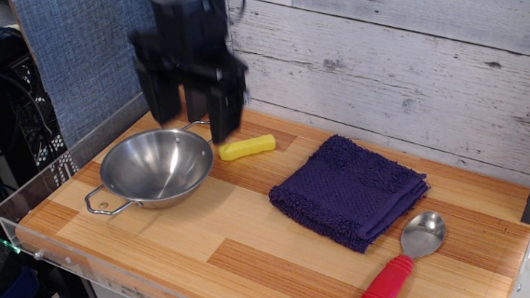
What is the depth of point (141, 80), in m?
0.430
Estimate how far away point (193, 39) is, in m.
0.388
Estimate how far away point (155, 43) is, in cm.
41.4
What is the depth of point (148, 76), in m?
0.423
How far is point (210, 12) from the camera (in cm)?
39.4
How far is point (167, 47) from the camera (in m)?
0.398
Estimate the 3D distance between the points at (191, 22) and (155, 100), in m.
0.079
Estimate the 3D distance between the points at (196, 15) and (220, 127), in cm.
7.9
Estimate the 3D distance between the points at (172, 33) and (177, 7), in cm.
2.1
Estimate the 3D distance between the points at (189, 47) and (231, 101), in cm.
4.6
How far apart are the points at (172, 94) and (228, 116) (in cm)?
5.7
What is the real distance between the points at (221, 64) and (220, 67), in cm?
0.3
